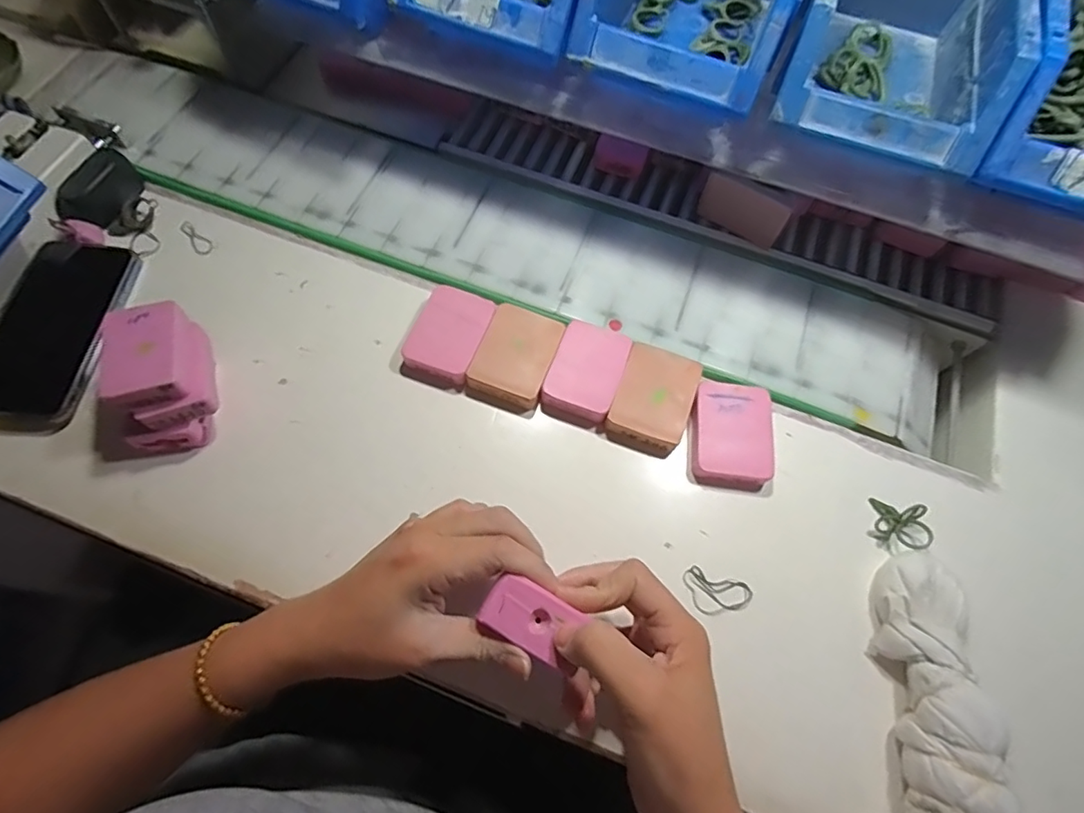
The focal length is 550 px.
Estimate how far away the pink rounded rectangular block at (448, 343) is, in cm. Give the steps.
Opposite edges: (464, 291), (425, 382)
Actual span ≈ 7.4 cm
Apparent span = √((464 - 425)² + (382 - 291)²) = 99 px
Depth = focal length · actual span / apparent span = 550 · 7.4 / 99 = 41.1 cm
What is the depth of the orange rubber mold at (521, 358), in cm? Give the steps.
Opposite edges: (530, 310), (494, 405)
Actual span ≈ 7.5 cm
Apparent span = √((530 - 494)² + (405 - 310)²) = 102 px
Depth = focal length · actual span / apparent span = 550 · 7.5 / 102 = 40.4 cm
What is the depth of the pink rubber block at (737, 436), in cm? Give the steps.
Opposite edges: (732, 383), (732, 489)
Actual span ≈ 7.6 cm
Apparent span = 489 - 383 = 106 px
Depth = focal length · actual span / apparent span = 550 · 7.6 / 106 = 39.4 cm
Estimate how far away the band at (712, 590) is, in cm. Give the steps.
Opposite edges: (682, 577), (751, 601)
Actual span ≈ 4.8 cm
Apparent span = √((751 - 682)² + (601 - 577)²) = 73 px
Depth = focal length · actual span / apparent span = 550 · 4.8 / 73 = 36.2 cm
